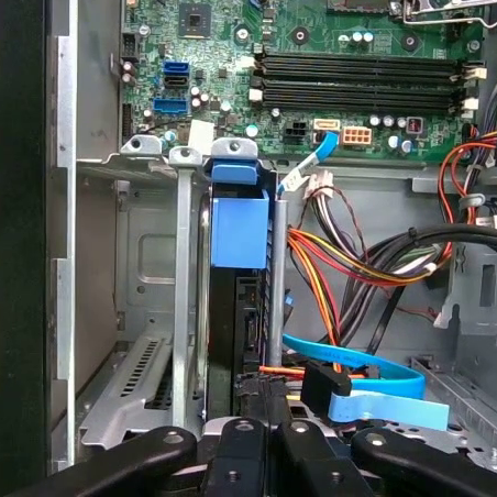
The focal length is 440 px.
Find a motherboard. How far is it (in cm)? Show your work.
Pixel: (279, 57)
Edges: (120, 58), (479, 66)
Size in the image = √((479 - 120)² + (66 - 58)²) = 359 px
Physical size ≈ 23.2 cm
Distance = focal length · physical size / size in the image = 440 · 23.2 / 359 = 28.4 cm
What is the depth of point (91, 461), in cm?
9.4
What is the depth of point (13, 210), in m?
0.145
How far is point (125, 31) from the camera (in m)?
0.288
